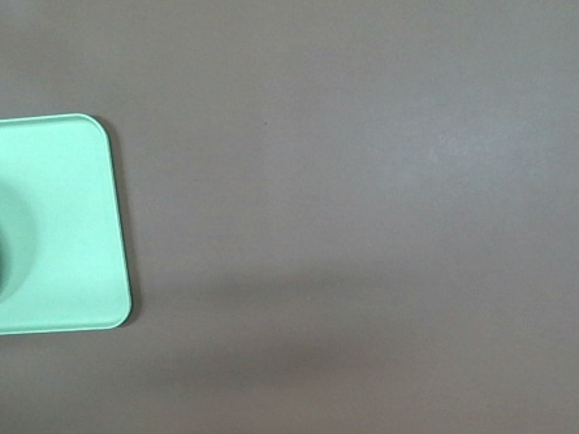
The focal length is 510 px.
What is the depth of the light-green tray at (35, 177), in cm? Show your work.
Physical size ~ 26.8 cm
Edges: (18, 120), (31, 332)
Size in the image = sqrt((31 - 18)**2 + (332 - 120)**2) = 212 px
Distance from the camera = focal length * physical size / size in the image = 510 * 26.8 / 212 = 64.5 cm
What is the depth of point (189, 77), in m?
0.59
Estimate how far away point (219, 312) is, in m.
0.64
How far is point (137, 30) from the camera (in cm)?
58.7
